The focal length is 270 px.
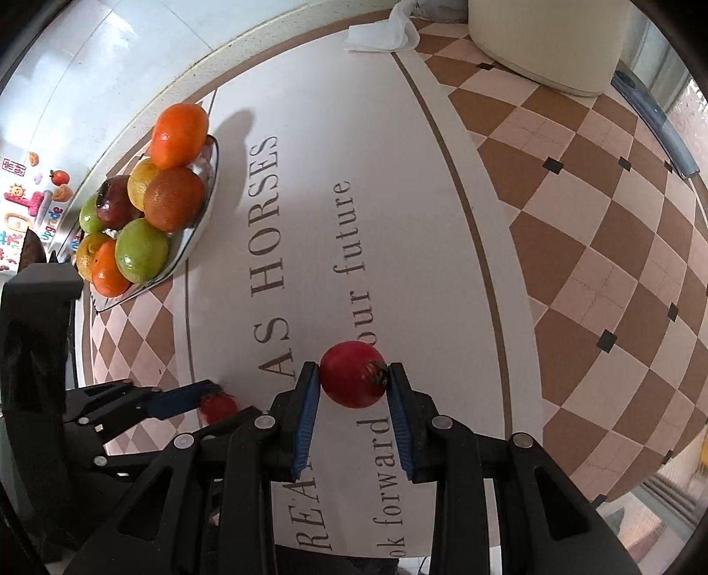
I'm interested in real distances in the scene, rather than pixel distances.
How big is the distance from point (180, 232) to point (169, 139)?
8.8cm

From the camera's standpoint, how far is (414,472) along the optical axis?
0.063 m

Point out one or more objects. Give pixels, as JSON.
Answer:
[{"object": "cream container", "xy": [544, 40]}, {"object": "white cloth", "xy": [385, 31]}]

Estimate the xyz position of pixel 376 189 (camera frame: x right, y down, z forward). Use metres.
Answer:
(0.016, -0.073, 0.167)

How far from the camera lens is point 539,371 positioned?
0.125m

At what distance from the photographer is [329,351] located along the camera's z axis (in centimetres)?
12.0

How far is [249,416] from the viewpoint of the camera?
145 mm

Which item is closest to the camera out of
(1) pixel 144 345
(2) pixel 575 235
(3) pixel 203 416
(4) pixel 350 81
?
(2) pixel 575 235

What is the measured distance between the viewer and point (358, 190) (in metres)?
0.171

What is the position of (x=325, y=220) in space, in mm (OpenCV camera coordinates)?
(-18, -53, 175)

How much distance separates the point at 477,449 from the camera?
62 mm

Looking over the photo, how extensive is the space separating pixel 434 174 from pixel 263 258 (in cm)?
13.1

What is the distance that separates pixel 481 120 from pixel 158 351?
34.1 centimetres

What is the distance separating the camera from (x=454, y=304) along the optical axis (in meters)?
0.145

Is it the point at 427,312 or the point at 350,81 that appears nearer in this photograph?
the point at 427,312

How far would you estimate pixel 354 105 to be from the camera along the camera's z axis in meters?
0.183

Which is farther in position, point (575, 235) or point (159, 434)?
point (159, 434)

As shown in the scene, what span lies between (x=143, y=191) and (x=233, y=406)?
20.6cm
